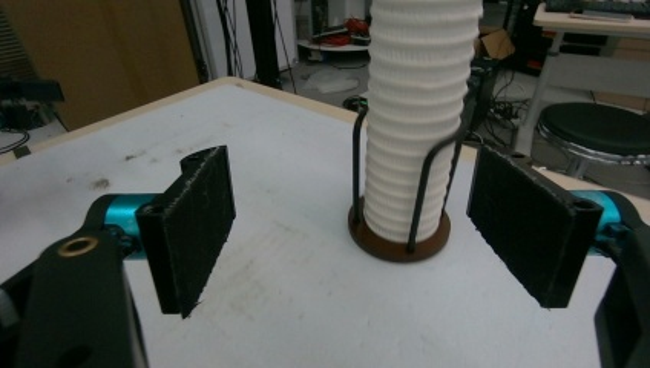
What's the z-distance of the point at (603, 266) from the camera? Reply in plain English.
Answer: The range from the camera to the point at (603, 266) is 31.2 cm.
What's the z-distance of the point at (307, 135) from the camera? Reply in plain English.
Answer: The range from the camera to the point at (307, 135) is 53.4 cm.
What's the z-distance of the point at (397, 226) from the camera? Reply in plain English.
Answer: The range from the camera to the point at (397, 226) is 31.7 cm.
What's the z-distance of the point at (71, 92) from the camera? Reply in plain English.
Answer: The range from the camera to the point at (71, 92) is 162.3 cm.
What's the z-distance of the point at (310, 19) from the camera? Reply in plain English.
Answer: The range from the camera to the point at (310, 19) is 296.4 cm.
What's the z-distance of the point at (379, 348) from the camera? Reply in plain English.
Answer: The range from the camera to the point at (379, 348) is 25.7 cm.
